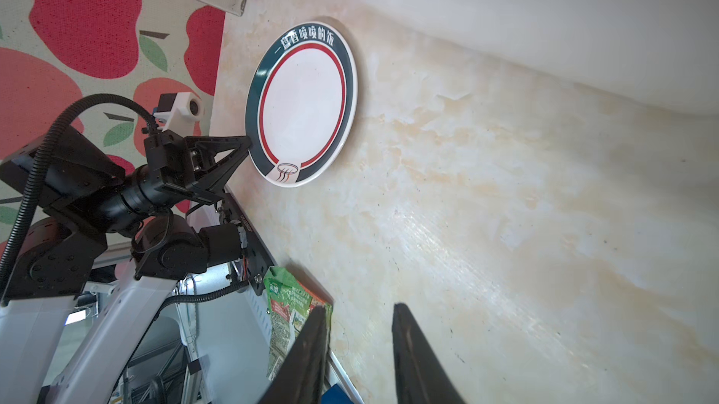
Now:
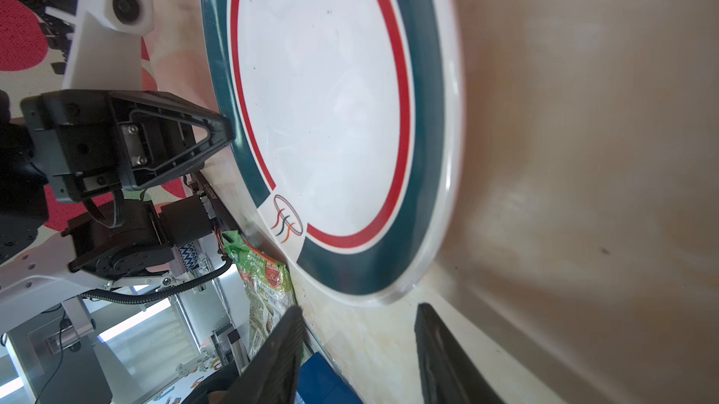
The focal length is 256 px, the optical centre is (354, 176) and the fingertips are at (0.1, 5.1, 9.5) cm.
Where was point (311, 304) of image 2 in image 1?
[348, 341]
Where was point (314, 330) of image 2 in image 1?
[341, 363]
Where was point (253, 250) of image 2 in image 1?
[296, 286]
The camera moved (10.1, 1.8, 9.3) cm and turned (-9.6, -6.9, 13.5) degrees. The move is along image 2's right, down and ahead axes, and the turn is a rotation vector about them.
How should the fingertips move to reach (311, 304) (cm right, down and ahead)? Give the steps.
Match in image 1: (348, 341)
Lens distortion: small
With the camera's turn undone = (348, 341) rotated by (9.6, 6.9, -13.5) degrees = (409, 281)
Shift in x = 409 - 311 = 98 px
Pixels from centre = 409 - 354 = 55 px
Depth = (focal length * move right - pixels from centre * move ahead) / shift = (256 * 10.1 - 55 * 9.3) / 98 = (2585.6 - 511.5) / 98 = 2074.1 / 98 = 21.2 cm
Right of the camera ~ -3.6 cm
Down from the camera ~ 9.9 cm
Offset = (right, down, depth) - fingertips = (-3.6, 9.9, 21.2) - (0.1, 5.1, 9.5) = (-3.7, 4.8, 11.7) cm
Between the fingers? no
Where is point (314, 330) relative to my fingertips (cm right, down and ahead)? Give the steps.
Match in image 1: (341, 363)
Lens distortion: small
With the camera's turn undone = (341, 363) rotated by (9.6, 6.9, -13.5) degrees = (407, 300)
Shift in x = 407 - 314 = 93 px
Pixels from centre = 407 - 354 = 53 px
Depth = (focal length * move right - pixels from centre * move ahead) / shift = (256 * 10.1 - 53 * 9.3) / 93 = (2585.6 - 492.9) / 93 = 2092.7 / 93 = 22.5 cm
Right of the camera ~ -3.6 cm
Down from the camera ~ 12.6 cm
Offset = (right, down, depth) - fingertips = (-3.6, 12.6, 22.5) - (0.1, 5.1, 9.5) = (-3.7, 7.5, 13.0) cm
Between the fingers? no
